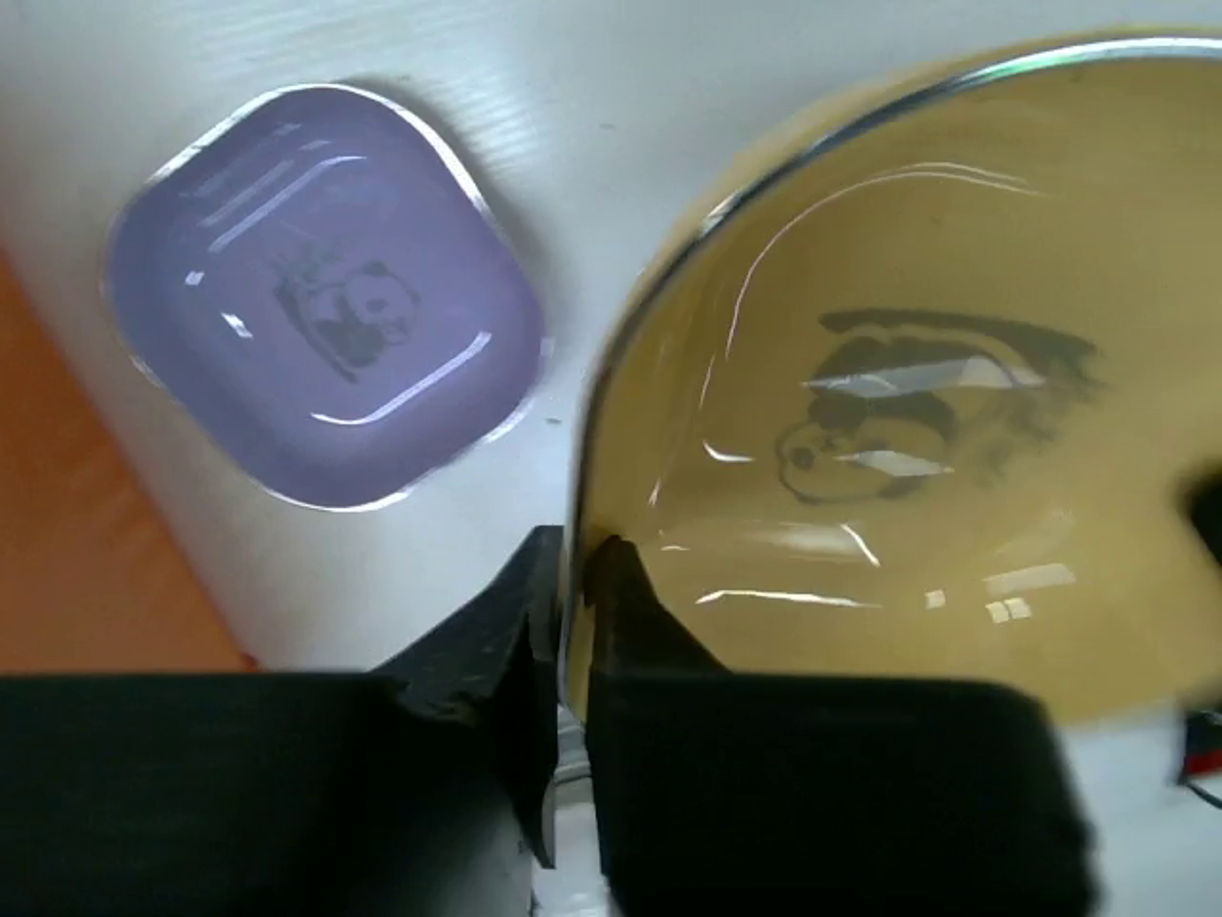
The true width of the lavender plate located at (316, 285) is 14 cm.
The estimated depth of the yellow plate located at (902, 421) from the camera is 17 cm.
